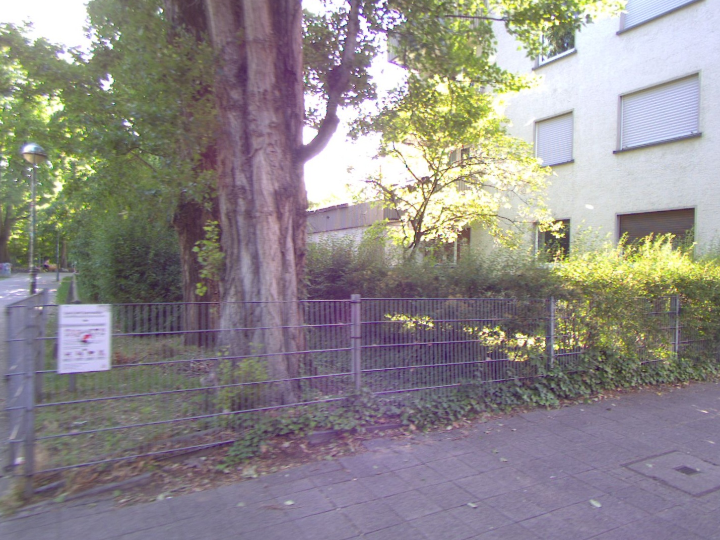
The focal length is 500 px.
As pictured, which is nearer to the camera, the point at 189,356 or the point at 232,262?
the point at 232,262

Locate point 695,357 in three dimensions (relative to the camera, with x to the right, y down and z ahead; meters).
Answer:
(4.77, 1.20, 7.19)

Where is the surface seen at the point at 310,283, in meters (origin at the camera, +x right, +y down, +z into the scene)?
(-0.94, 0.24, 9.18)

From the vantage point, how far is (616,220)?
1228 centimetres

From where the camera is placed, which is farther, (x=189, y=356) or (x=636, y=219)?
(x=636, y=219)

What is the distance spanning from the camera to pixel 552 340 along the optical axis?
5798 mm

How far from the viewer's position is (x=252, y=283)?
479 cm

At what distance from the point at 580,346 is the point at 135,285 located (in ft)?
26.6

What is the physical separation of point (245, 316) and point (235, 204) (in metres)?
1.03

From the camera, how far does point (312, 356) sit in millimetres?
7042

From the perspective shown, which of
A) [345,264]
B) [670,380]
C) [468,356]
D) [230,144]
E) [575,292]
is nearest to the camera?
[230,144]

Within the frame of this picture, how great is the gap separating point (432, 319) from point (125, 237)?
7524 millimetres

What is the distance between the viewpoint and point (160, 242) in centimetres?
1147

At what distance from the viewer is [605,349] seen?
5.99m

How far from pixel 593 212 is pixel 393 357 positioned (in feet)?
28.2

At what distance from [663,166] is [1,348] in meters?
12.5

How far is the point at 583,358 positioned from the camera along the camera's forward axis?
5797mm

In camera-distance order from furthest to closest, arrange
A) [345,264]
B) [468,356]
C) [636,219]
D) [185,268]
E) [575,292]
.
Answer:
[636,219], [345,264], [185,268], [575,292], [468,356]

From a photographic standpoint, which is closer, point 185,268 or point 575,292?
point 575,292

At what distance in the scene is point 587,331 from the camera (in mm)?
5893

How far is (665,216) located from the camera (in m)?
11.3

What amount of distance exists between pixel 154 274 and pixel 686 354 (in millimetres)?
9233

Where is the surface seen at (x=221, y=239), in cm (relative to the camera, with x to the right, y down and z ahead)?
(-139, -30, 495)
